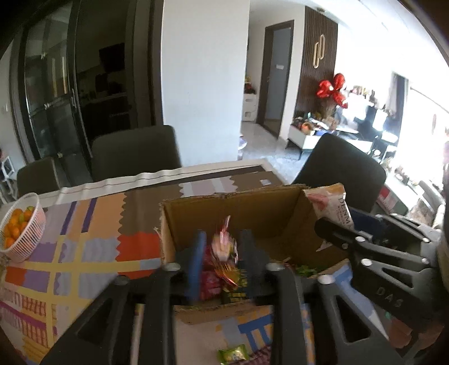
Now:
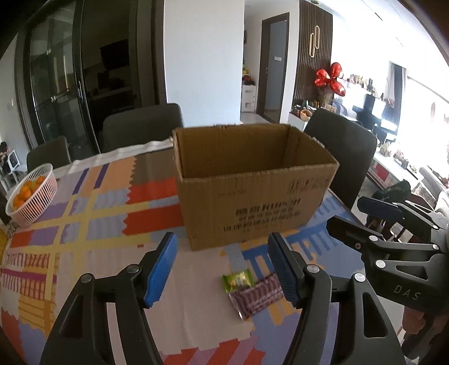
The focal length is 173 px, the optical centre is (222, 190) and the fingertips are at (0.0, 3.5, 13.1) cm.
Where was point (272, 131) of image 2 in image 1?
[278, 196]
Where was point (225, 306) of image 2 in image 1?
out of view
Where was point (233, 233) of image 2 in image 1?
[230, 306]
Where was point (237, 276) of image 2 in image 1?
[232, 352]
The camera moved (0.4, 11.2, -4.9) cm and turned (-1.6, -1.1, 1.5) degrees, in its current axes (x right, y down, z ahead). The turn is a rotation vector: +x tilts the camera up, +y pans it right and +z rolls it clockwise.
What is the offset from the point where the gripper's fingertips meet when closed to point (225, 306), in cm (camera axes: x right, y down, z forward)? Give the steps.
Same point in image 1: out of view, so can't triangulate
Depth ≈ 20.4 cm
Right of the camera ≈ 0.5 cm
Down from the camera ≈ 16.2 cm
Offset = (right, down, depth) - fingertips = (0.5, 16.2, 20.4) - (0.0, 3.5, 13.1) = (0.5, 12.7, 7.3) cm
If I closed now, would that point be between the fingertips? no
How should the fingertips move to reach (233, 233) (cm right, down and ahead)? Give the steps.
Same point in image 1: (230, 306)
Lens distortion: too large to triangulate
Depth ≈ 25.8 cm
Right of the camera ≈ 1.8 cm
Down from the camera ≈ 6.5 cm
Offset = (right, down, depth) - fingertips = (1.8, 6.5, 25.8) - (0.0, 3.5, 13.1) = (1.8, 3.0, 12.7) cm
If I closed now, would that point be between the fingertips? no
